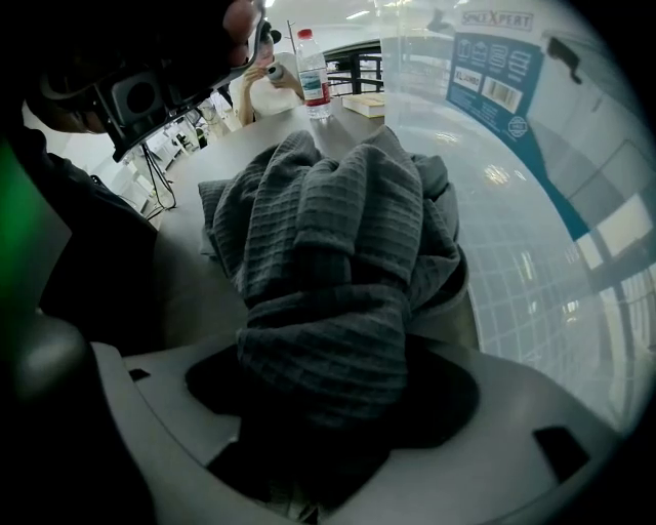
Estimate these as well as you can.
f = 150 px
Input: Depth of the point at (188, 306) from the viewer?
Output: Around 5.6 inches.
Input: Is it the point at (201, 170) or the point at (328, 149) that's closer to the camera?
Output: The point at (328, 149).
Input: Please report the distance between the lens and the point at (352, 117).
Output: Around 11.8 inches.
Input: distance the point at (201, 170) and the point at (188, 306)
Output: Around 14.1 inches.
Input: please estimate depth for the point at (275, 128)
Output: Around 12.8 inches.
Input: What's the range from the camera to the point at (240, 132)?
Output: Around 14.5 inches.
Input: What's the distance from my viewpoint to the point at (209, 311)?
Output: Around 5.3 inches.
